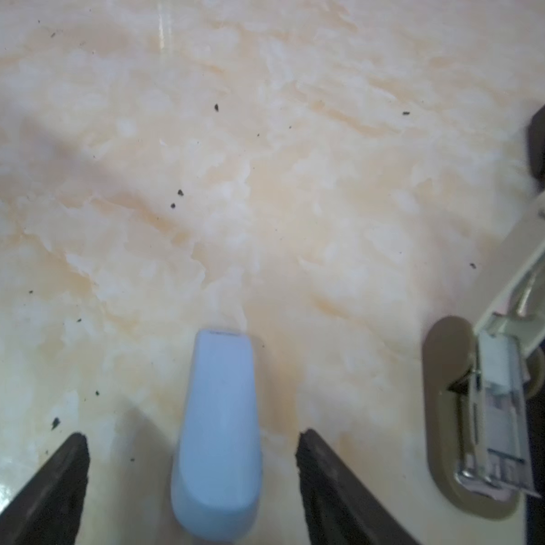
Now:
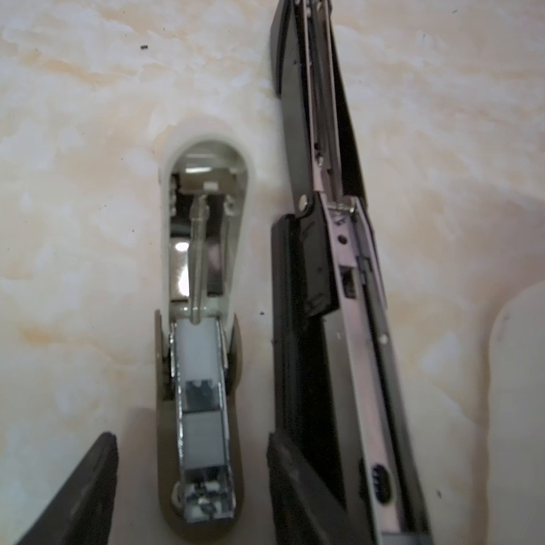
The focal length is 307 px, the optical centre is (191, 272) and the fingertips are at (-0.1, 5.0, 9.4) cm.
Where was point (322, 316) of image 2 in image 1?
out of view
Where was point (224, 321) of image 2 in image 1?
[527, 342]
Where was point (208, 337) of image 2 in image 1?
[502, 351]
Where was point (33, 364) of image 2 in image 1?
[324, 326]
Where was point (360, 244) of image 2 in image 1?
out of view
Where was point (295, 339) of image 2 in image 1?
out of view
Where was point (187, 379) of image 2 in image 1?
[484, 378]
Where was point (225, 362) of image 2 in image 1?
[526, 374]
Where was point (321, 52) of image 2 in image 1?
out of view
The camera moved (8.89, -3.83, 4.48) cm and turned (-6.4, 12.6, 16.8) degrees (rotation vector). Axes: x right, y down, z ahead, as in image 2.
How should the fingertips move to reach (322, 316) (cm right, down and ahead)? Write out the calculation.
Same point in image 1: out of view, so can't triangulate
Depth by eye ~ 10.4 cm
Right of the camera = (x - centre x) * depth / focal length = (322 - 191) * 10.4 / 307 = 4.4 cm
Down from the camera = (y - centre y) * depth / focal length = (316 - 272) * 10.4 / 307 = 1.5 cm
From the fingertips = (right, down, depth) - fingertips = (4.4, 1.5, 10.4) - (-0.1, 5.0, 9.4) = (4.5, -3.5, 1.0) cm
Would the fingertips close on that exact spot? no
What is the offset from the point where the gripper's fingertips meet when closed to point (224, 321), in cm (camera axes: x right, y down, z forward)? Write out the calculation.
Same point in image 1: (527, 342)
Lens distortion: small
With the camera's turn undone = (527, 342) rotated by (6.4, -12.6, -16.8) degrees = (406, 225)
Disparity in x = 406 - 224 = 182 px
Pixels from centre = 406 - 191 = 215 px
Depth = (focal length * move right - pixels from centre * move ahead) / disparity = (307 * 8.89 - 215 * 4.48) / 182 = (2729.23 - 963.2) / 182 = 1766.03 / 182 = 9.7 cm
Right of the camera = (x - centre x) * depth / focal length = (224 - 191) * 9.7 / 307 = 1.0 cm
Down from the camera = (y - centre y) * depth / focal length = (321 - 272) * 9.7 / 307 = 1.5 cm
From the fingertips = (right, down, depth) - fingertips = (1.0, 1.5, 9.7) - (-0.1, 5.0, 9.4) = (1.1, -3.5, 0.3) cm
Would the fingertips close on that exact spot? no
